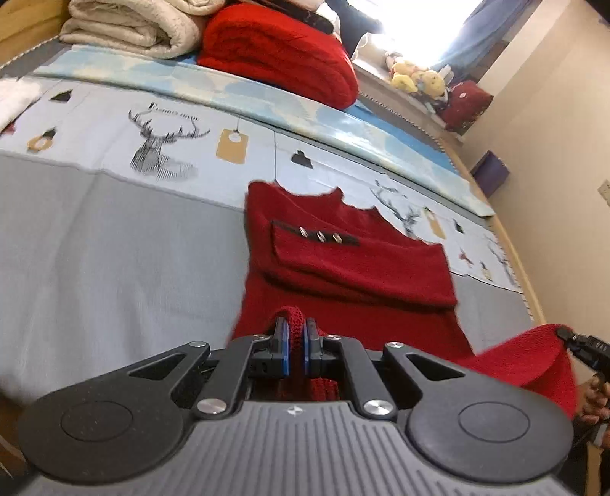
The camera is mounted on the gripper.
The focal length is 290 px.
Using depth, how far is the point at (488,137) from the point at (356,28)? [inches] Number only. 48
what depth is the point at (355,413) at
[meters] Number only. 0.06
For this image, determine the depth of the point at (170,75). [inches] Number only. 26
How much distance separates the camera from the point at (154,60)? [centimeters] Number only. 66
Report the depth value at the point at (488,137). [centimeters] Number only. 147
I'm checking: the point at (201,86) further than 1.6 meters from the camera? no
